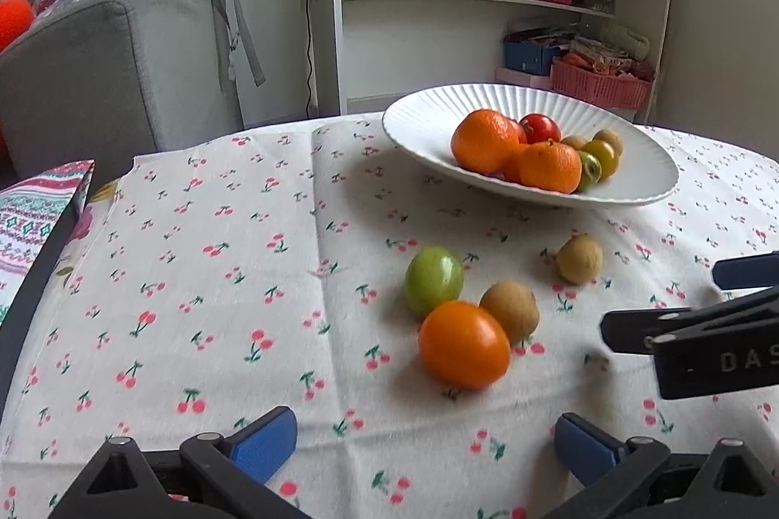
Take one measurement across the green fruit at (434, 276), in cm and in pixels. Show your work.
Actual span ≈ 3.1 cm
Endpoints: (402, 294), (461, 262)
Span in the image = √((461 − 402)² + (294 − 262)²) = 67 px
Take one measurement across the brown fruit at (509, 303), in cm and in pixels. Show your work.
Actual span ≈ 2.7 cm
Endpoints: (493, 284), (533, 332)
Span in the image = √((533 − 493)² + (332 − 284)²) = 62 px
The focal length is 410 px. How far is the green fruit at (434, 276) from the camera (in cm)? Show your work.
Distance from the camera = focal length × actual span ÷ span in the image = 410 × 3.1 ÷ 67 = 19.0 cm
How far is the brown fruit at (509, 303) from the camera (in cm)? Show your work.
Distance from the camera = focal length × actual span ÷ span in the image = 410 × 2.7 ÷ 62 = 17.9 cm
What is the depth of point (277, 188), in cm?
27.6
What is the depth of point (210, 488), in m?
0.07
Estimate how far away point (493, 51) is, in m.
1.19
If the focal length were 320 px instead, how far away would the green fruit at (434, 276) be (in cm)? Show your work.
Distance from the camera = focal length × actual span ÷ span in the image = 320 × 3.1 ÷ 67 = 14.8 cm
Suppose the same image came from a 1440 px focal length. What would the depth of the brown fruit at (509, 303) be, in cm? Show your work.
Distance from the camera = focal length × actual span ÷ span in the image = 1440 × 2.7 ÷ 62 = 62.7 cm
